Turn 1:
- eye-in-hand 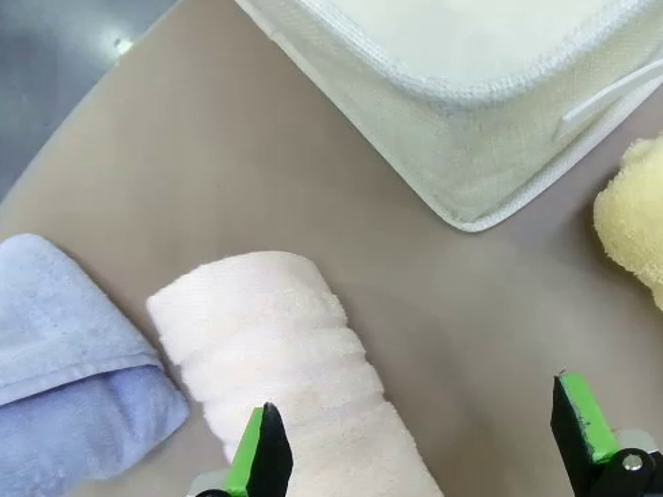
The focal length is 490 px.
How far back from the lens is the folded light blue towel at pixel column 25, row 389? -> 7.6 in.
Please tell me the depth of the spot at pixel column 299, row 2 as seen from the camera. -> 5.1 in.
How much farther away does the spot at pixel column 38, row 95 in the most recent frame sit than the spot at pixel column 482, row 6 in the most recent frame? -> 54.6 in.
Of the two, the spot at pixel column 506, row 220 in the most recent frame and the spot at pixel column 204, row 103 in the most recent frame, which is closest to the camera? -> The spot at pixel column 506, row 220 in the most recent frame.
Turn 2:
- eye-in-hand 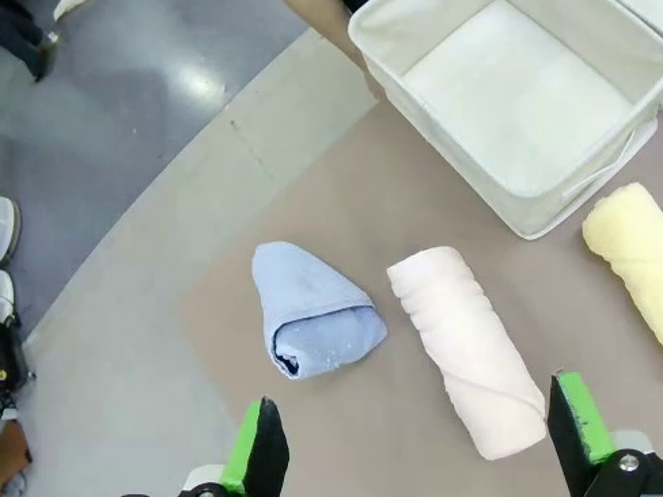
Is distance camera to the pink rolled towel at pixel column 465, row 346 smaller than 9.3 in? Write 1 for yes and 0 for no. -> 0
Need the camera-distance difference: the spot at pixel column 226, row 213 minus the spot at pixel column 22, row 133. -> -35.8 in.
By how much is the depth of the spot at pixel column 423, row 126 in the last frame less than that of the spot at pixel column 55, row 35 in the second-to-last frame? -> 45.2 in.
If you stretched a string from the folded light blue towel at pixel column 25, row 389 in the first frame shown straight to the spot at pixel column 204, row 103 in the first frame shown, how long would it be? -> 8.0 in.
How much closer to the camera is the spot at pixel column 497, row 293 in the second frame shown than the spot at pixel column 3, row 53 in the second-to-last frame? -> 50.9 in.
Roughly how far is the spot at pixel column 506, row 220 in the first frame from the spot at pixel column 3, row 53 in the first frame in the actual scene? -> 95.5 in.
